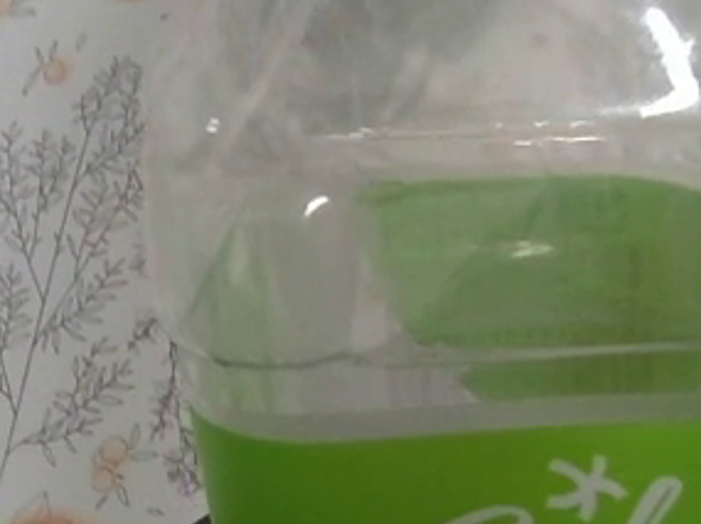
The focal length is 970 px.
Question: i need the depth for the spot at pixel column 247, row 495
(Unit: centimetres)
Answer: 7.5

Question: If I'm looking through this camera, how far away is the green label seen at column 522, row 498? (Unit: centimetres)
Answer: 6.5

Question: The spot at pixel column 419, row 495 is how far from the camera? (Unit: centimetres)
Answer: 6.7

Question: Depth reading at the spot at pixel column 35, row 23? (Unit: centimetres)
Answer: 38.7

